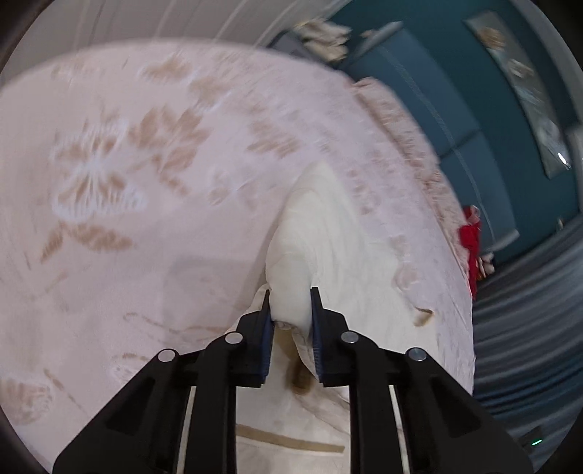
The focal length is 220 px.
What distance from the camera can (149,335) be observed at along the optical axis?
13.0cm

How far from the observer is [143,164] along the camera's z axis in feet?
0.561

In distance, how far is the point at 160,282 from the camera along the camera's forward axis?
0.151 metres

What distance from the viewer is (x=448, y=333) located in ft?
1.893

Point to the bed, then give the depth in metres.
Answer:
[127, 164], 0.159 metres

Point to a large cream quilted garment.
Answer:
[338,225]

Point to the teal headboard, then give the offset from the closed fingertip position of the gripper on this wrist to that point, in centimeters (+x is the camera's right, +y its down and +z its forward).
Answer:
(455, 108), offset (114.1, -92.6, 92.6)

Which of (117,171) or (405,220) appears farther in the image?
(405,220)

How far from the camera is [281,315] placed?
0.100 meters

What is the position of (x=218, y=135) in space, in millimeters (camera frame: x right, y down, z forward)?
(-91, -126, 249)

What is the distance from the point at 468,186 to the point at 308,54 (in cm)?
146.8

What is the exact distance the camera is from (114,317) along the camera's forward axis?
0.116 metres

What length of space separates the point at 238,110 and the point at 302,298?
0.301 meters

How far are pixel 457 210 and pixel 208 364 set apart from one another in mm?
1542

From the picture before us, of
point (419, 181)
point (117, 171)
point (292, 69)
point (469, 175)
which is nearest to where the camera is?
point (117, 171)

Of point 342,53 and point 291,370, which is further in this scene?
point 342,53

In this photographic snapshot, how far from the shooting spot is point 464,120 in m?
1.066

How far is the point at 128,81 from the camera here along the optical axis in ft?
0.570

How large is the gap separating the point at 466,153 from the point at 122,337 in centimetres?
185.9

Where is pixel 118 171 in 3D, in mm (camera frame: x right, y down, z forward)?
(-155, -59, 151)
